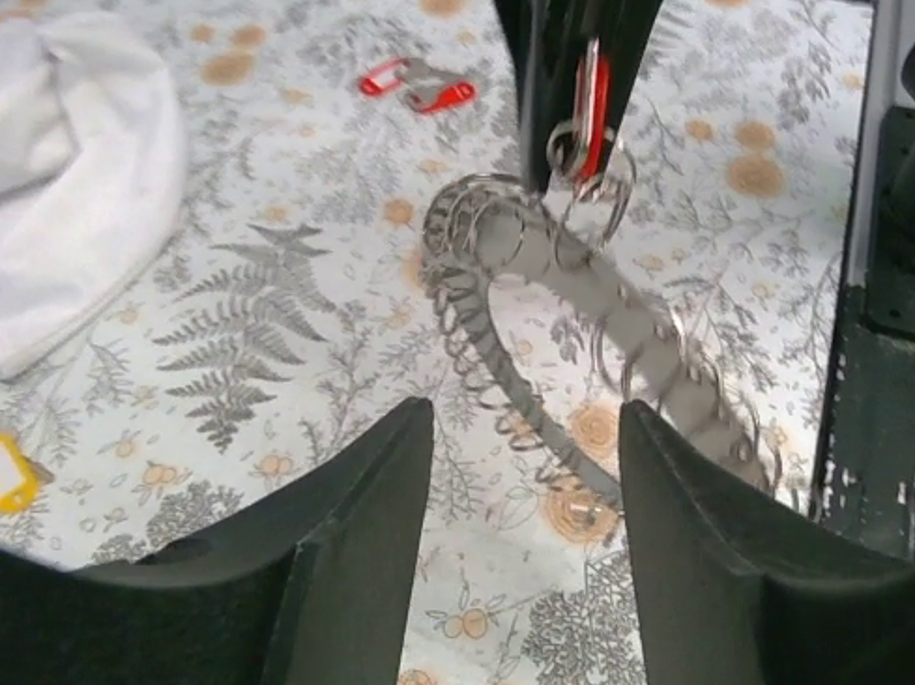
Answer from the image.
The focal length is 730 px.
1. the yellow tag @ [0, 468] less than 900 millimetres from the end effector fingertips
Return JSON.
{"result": true}
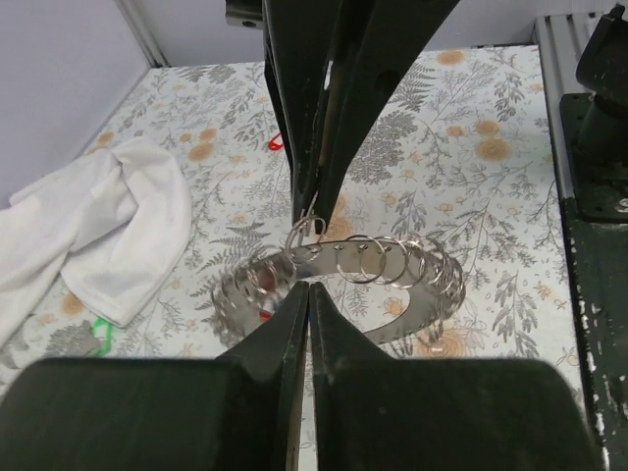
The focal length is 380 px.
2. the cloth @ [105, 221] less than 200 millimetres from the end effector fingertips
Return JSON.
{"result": false}
